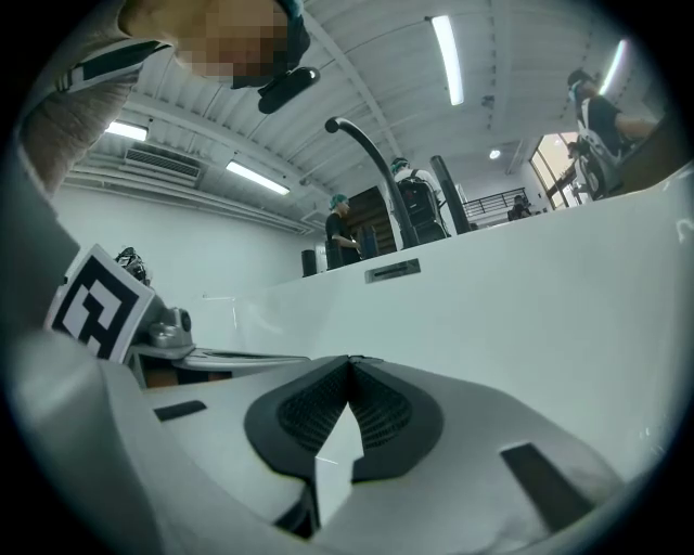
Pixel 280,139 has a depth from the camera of 6.2 feet.
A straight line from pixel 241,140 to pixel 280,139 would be 1.8 feet long.
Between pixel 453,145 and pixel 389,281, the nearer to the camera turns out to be pixel 389,281.
